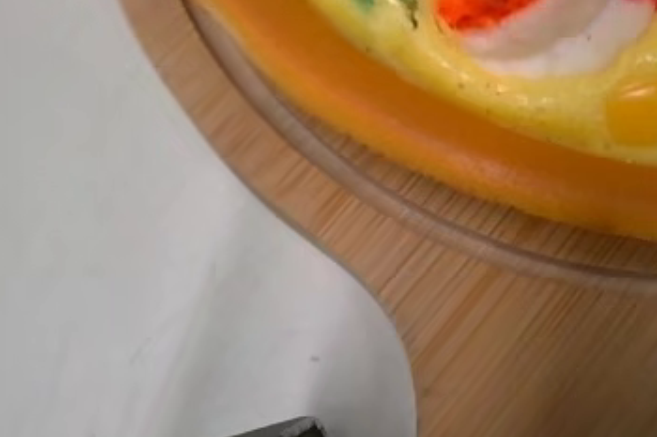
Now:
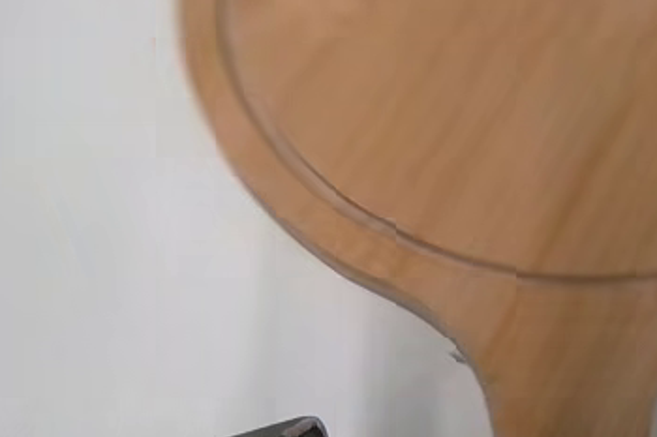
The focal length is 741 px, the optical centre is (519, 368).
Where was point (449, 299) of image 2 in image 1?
moved
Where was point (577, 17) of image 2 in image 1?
out of view
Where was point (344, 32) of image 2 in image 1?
out of view
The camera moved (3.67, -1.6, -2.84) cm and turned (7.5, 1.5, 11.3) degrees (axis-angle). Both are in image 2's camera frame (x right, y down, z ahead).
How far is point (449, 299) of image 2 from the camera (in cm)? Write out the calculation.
In image 1: it moved, so can't triangulate
Depth by eye ≈ 13.4 cm
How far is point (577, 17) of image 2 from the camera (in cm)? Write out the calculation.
In image 1: out of view, so can't triangulate
Depth by eye ≈ 16.1 cm
